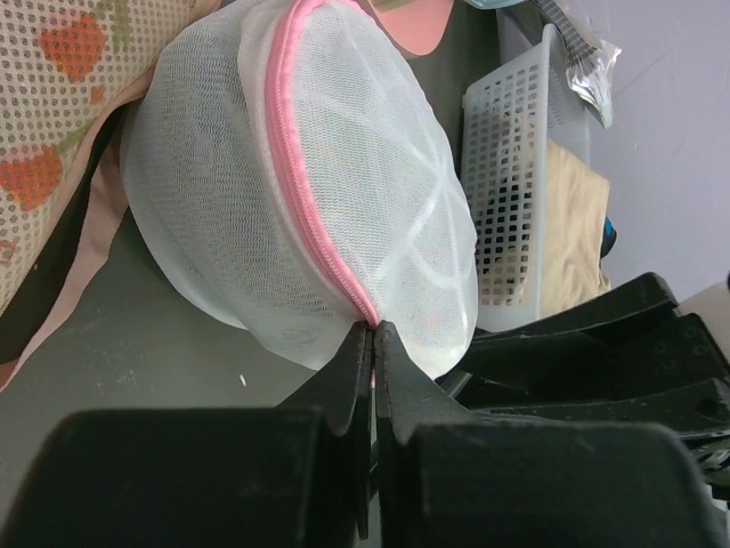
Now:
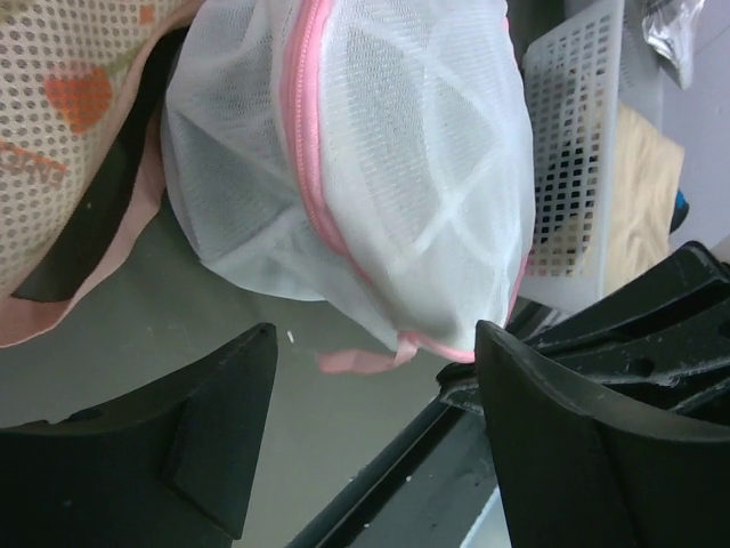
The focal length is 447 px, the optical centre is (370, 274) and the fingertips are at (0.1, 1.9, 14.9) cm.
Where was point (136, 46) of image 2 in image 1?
[86, 124]
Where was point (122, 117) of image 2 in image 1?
[72, 189]
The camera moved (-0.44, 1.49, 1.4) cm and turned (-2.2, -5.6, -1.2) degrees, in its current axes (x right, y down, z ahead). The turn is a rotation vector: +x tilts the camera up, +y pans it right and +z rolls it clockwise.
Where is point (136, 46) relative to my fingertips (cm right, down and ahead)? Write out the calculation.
In image 1: (86, 124)
Lens distortion: small
Corrected for the turn = (86, 124) rotated by (2.2, 5.6, 1.2) degrees = (144, 108)
Shift in y = 108 - 46 = 62 px
Pixels from centre = 108 - 274 = -166 px
Depth = (focal length × move down - pixels from centre × move ahead) / shift = (447 × 1.49 - (-166) × 1.4) / 62 = (666.03 - (-232.4)) / 62 = 898.43 / 62 = 14.5 cm
Right of the camera ≈ -7.7 cm
Down from the camera ≈ -7.5 cm
Offset = (right, down, depth) - fingertips = (-7.7, -7.5, 14.5) - (0.1, 1.9, 14.9) = (-7.8, -9.4, -0.4) cm
Between the fingers? no
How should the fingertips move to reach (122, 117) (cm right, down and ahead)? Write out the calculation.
In image 1: (72, 189)
Lens distortion: small
Corrected for the turn = (72, 189) rotated by (2.2, 5.6, 1.2) degrees = (131, 171)
Shift in y = 171 - 117 = 54 px
Pixels from centre = 171 - 274 = -103 px
Depth = (focal length × move down - pixels from centre × move ahead) / shift = (447 × 1.49 - (-103) × 1.4) / 54 = (666.03 - (-144.2)) / 54 = 810.23 / 54 = 15.0 cm
Right of the camera ≈ -8.4 cm
Down from the camera ≈ -5.4 cm
Offset = (right, down, depth) - fingertips = (-8.4, -5.4, 15.0) - (0.1, 1.9, 14.9) = (-8.5, -7.3, 0.1) cm
Between the fingers? no
